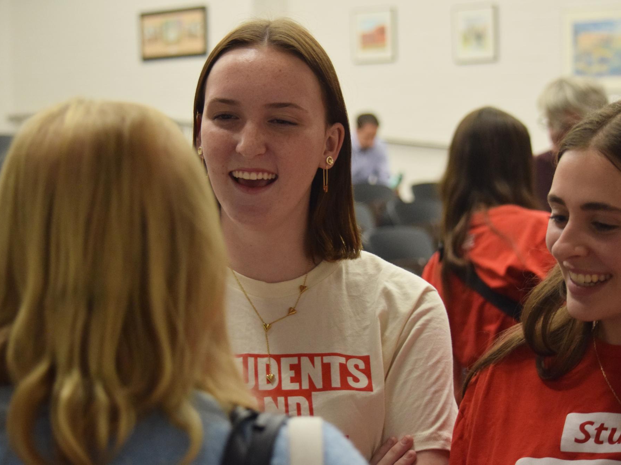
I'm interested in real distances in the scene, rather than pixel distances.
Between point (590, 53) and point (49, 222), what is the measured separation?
8.93m

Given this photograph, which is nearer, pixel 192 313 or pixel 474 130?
pixel 192 313

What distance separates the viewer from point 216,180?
60.9 inches

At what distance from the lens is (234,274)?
1595mm

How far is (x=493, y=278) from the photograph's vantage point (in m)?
2.63

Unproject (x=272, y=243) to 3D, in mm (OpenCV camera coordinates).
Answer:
(-82, 23, 1592)

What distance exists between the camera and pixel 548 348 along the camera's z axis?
1.48 meters

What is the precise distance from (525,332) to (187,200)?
3.04 ft

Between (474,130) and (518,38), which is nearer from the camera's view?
(474,130)

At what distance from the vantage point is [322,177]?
170cm

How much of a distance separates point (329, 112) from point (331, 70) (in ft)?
0.30

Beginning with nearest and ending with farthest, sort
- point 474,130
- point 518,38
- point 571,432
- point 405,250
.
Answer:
point 571,432 → point 474,130 → point 405,250 → point 518,38

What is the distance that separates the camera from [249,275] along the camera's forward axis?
1.60m

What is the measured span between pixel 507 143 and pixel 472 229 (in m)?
0.35

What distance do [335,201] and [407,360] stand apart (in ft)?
1.35

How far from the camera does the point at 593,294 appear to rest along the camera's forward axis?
1370mm

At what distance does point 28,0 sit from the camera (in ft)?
38.3

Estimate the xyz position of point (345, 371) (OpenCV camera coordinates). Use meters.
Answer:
(0.07, 0.28, 1.47)

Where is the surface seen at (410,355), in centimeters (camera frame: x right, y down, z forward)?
(21, 25, 150)

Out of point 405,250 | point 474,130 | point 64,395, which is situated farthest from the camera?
point 405,250

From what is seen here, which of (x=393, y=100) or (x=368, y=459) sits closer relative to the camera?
(x=368, y=459)

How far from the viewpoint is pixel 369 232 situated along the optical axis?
4.75 m

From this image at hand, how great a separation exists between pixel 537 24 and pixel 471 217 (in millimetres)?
7015
